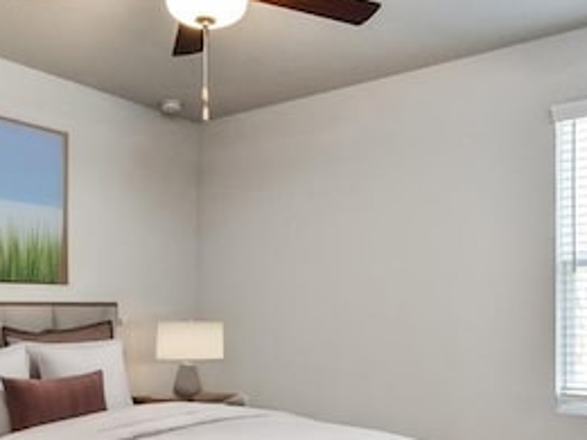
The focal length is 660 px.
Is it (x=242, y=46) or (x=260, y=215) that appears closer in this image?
(x=242, y=46)

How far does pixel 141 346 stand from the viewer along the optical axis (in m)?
4.53

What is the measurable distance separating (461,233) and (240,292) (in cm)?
166

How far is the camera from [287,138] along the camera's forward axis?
4.77 m

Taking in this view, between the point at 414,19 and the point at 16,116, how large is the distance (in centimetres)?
228

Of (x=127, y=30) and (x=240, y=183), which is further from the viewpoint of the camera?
(x=240, y=183)

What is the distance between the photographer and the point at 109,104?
14.8 ft

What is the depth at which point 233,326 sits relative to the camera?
4867 millimetres

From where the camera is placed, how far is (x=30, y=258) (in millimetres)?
3830

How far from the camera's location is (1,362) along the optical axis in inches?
114

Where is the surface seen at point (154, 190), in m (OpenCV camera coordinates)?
(-1.04, -0.20, 4.81)

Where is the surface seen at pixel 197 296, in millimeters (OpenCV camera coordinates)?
(-767, 613, 5080)

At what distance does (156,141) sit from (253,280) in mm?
1255

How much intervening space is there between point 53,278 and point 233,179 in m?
1.63

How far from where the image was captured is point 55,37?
11.6 ft

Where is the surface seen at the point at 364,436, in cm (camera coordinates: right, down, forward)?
(31, 97, 288)

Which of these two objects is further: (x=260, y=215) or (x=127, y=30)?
(x=260, y=215)

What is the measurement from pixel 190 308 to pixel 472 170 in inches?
89.3

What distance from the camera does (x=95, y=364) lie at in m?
3.29

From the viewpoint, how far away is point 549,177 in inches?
151

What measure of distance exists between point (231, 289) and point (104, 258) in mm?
1023
